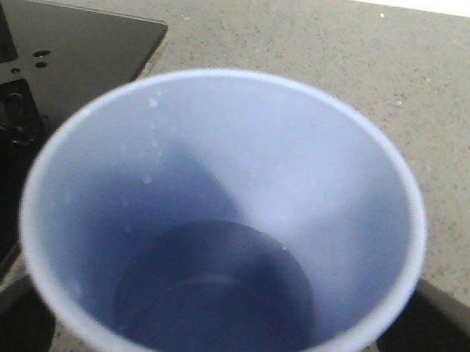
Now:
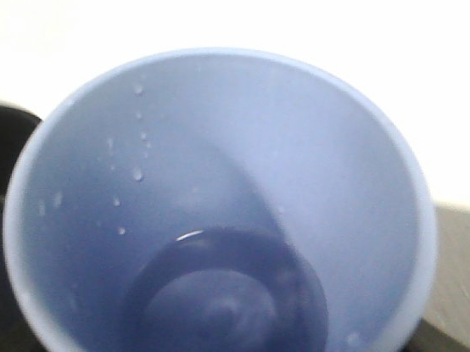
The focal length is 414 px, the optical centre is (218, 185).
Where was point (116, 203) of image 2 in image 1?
moved
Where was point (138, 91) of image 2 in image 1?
moved
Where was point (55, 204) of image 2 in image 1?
moved
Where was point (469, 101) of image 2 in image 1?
out of view
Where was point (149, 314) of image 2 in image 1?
on the gripper
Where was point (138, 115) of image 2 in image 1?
moved
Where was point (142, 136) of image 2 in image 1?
moved
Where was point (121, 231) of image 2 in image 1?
moved
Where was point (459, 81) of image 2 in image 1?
out of view
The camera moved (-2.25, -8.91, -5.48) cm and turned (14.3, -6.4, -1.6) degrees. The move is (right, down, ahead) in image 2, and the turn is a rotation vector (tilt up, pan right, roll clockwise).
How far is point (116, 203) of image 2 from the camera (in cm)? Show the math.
In image 1: it moved, so can't triangulate
Estimated depth ≈ 12.5 cm
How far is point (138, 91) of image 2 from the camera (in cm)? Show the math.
In image 1: it moved, so can't triangulate
Estimated depth ≈ 11.8 cm
